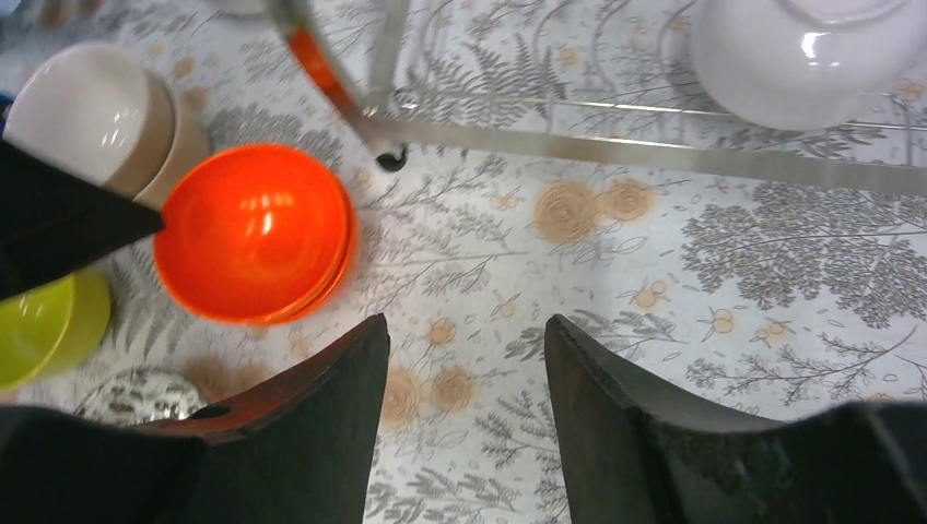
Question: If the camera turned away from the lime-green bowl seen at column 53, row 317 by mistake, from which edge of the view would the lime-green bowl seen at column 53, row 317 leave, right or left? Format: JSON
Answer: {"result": "left"}

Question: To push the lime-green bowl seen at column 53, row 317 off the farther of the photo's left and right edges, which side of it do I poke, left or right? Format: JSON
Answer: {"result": "left"}

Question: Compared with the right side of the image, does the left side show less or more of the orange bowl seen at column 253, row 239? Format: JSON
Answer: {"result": "more"}

